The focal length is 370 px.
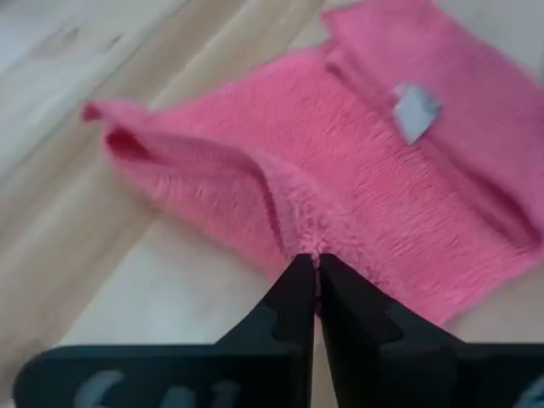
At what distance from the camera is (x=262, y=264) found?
14.7 cm

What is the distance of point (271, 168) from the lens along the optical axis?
14.7 cm

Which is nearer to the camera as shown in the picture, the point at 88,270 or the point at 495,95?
the point at 88,270

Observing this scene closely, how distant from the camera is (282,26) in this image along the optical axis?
226mm

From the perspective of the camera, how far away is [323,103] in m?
0.19

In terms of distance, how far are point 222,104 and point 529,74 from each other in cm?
17.5

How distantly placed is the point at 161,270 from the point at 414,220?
11.0 cm

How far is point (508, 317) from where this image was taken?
0.14 meters

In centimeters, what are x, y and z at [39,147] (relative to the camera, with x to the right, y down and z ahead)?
(-11.6, -2.8, 18.3)

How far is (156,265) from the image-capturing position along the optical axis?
0.505ft

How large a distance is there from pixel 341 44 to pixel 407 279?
0.13m

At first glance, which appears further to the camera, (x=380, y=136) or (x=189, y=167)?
(x=380, y=136)

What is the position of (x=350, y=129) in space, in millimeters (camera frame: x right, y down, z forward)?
(39, -37, 182)

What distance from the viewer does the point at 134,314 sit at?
144 millimetres

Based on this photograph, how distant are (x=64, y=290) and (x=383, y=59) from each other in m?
0.19

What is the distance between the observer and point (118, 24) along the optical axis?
0.23 m

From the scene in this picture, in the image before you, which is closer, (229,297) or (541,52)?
(229,297)
